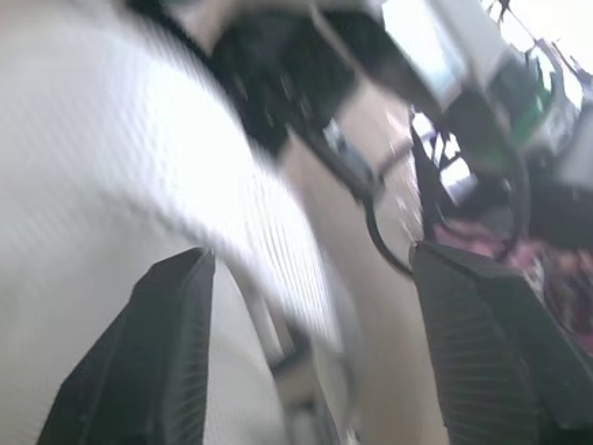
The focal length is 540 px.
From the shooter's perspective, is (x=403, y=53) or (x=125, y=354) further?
(x=403, y=53)

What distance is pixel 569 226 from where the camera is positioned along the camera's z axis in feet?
0.998

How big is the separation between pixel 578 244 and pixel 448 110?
0.564 ft

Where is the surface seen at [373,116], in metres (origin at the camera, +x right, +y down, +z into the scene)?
(0.064, -0.089, 0.456)

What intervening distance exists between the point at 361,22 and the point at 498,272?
111mm

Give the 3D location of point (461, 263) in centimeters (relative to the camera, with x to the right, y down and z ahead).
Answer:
(2.6, 0.6, 8.5)

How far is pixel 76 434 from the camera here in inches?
2.30

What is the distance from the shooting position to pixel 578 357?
0.211ft

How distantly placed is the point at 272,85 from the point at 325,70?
19 mm

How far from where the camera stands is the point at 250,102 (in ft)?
0.627

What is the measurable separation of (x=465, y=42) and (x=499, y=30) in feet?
0.042

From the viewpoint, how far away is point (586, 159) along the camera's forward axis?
0.281 meters

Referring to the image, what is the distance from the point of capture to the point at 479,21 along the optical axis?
16.3 centimetres

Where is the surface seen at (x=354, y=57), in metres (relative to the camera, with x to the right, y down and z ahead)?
(0.019, -0.055, 0.184)

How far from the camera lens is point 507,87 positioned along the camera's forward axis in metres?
0.268

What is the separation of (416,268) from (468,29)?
0.092 m

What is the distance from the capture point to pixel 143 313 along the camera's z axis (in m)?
0.074

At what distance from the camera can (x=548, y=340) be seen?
6.6 cm

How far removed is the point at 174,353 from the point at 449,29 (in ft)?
0.440
